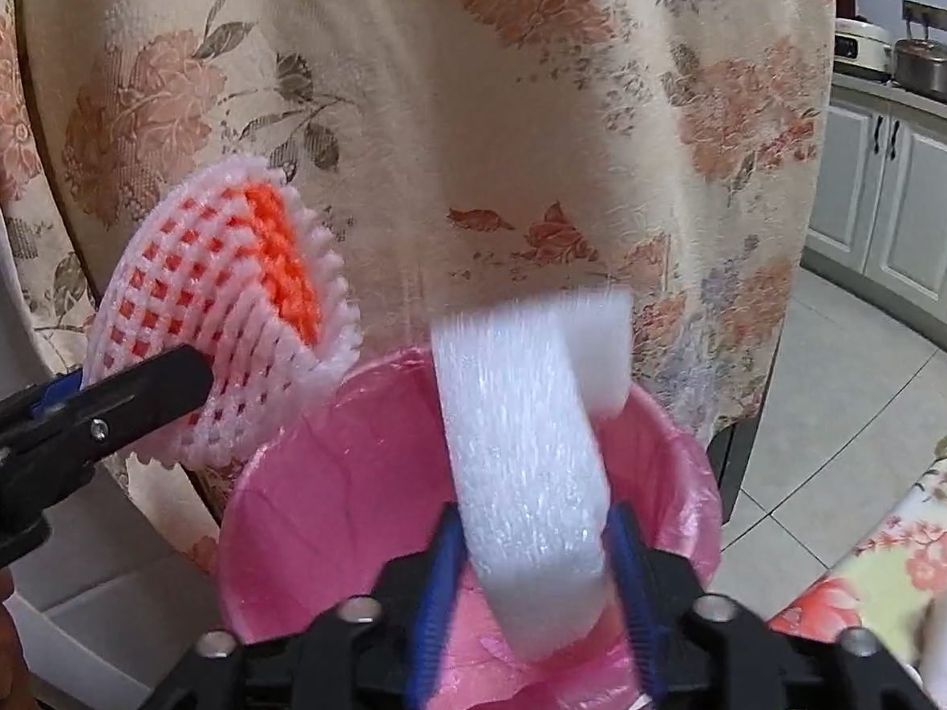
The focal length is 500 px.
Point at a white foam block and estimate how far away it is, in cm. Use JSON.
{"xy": [532, 461], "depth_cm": 11.4}
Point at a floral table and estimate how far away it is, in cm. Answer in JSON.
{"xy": [940, 509], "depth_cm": 24.7}
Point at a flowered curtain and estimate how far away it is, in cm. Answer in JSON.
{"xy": [459, 108], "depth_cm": 25.4}
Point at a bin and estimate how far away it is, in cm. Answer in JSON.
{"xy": [299, 493], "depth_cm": 27.5}
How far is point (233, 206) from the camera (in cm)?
11.0
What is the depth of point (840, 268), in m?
1.55
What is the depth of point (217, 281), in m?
0.11
